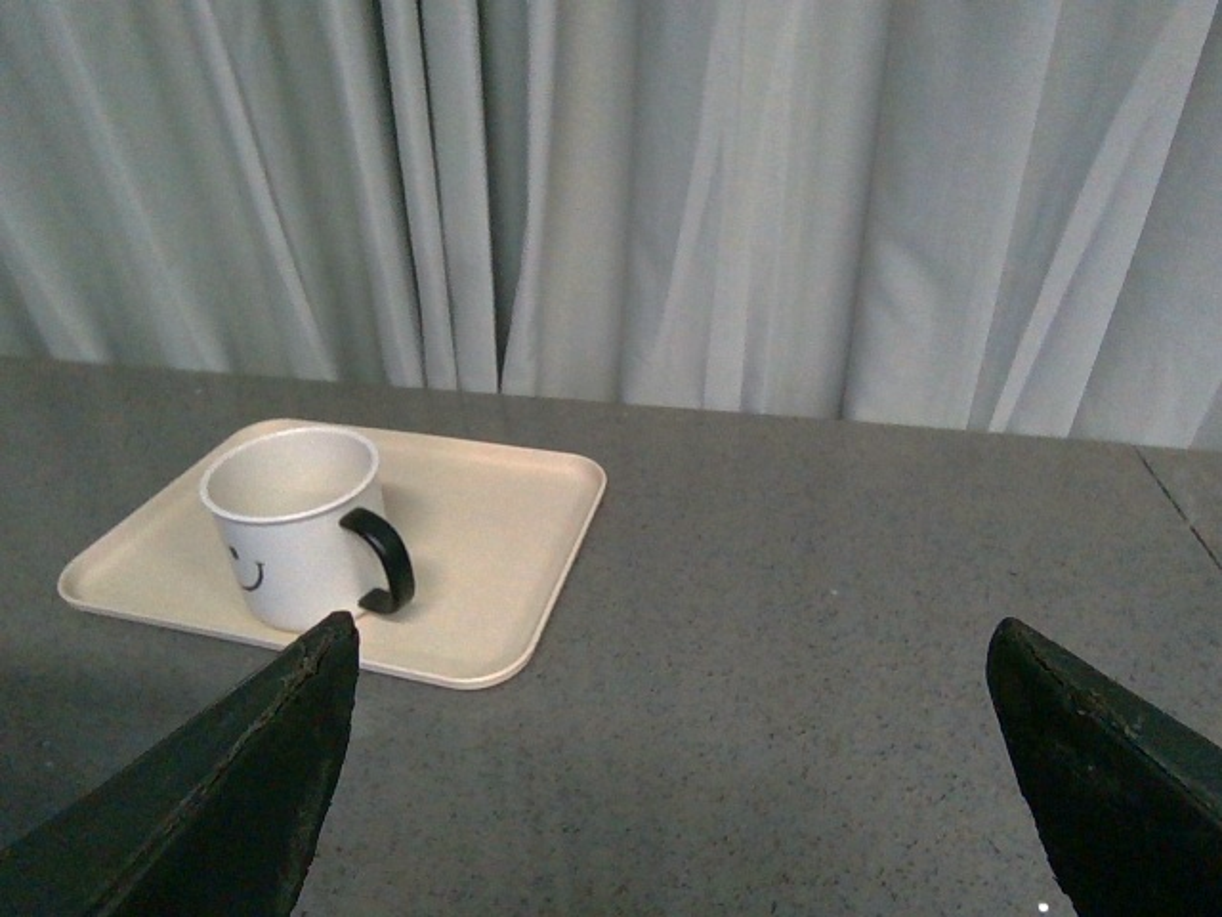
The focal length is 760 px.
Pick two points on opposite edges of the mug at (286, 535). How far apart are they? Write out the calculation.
True size ≈ 8.5 cm
Opposite edges: (228, 554), (383, 506)
Size in the image = √((383 − 228)² + (554 − 506)²) = 162 px
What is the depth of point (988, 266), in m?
0.531
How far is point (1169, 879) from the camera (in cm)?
7.1
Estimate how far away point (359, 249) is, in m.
0.662
